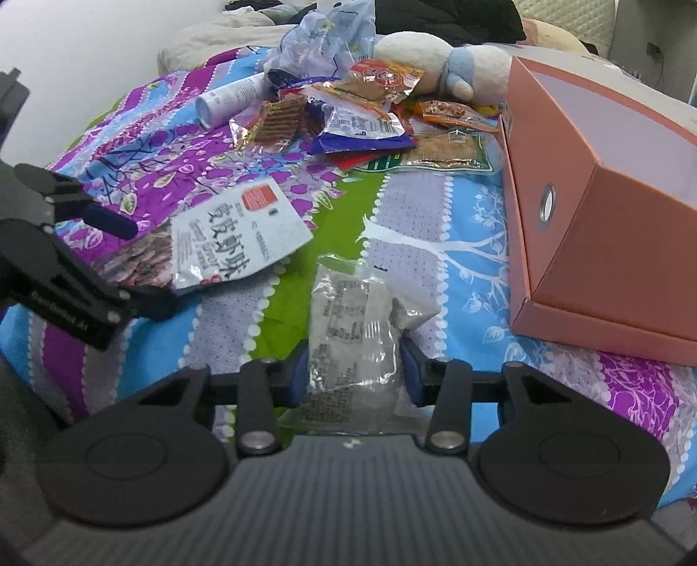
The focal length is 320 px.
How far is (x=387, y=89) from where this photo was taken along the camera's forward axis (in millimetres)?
357

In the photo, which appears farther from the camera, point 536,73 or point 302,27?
point 302,27

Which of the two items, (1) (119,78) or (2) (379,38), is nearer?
(2) (379,38)

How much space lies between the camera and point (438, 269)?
218 mm

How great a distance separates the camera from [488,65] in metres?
0.351

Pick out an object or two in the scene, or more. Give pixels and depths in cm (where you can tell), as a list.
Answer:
- plush toy (434, 61): 37.2 cm
- white tube (231, 98): 37.3 cm
- open salmon-coloured cardboard box (609, 227): 11.1 cm
- crumpled grey see-through packet (352, 330)

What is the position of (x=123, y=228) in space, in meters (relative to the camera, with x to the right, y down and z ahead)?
(-0.188, -0.034, 0.215)

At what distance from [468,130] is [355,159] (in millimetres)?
143

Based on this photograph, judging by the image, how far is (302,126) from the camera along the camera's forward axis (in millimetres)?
341

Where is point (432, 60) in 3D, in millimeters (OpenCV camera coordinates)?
(109, -290, 371)

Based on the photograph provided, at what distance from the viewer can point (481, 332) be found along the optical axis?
18.1cm

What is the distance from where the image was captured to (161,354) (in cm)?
16.9

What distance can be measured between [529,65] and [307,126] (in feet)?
0.909

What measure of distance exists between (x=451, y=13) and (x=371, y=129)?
0.672 meters

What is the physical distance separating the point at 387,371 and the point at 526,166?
0.611ft

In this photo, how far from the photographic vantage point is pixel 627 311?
0.135 metres

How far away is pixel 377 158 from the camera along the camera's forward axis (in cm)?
31.2

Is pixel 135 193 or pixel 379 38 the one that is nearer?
pixel 135 193
